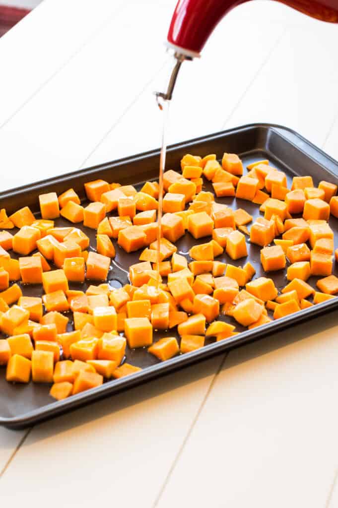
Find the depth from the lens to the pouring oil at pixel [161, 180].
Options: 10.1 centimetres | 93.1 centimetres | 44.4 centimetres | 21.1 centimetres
93.1 centimetres
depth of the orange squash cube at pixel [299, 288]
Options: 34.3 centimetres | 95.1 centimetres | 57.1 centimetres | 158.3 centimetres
95.1 centimetres
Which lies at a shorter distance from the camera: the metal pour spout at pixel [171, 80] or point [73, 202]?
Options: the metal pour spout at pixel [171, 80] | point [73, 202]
the metal pour spout at pixel [171, 80]
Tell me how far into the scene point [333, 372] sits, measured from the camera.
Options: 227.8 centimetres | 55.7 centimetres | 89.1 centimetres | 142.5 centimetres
89.1 centimetres
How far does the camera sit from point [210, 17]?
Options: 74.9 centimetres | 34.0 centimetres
74.9 centimetres
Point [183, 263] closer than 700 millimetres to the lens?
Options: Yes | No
No
